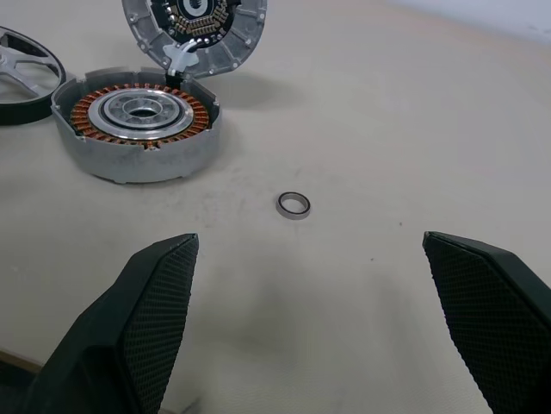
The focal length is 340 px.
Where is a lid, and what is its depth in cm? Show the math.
Position in the image: (194, 38)
Endpoints: (136, 39), (259, 39)
Size in the image = 259 - 136 = 123 px
Physical size ≈ 8.4 cm
Distance from the camera = focal length * physical size / size in the image = 340 * 8.4 / 123 = 23.2 cm
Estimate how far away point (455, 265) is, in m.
0.087
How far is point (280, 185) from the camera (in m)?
0.216
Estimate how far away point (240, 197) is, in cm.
20.2
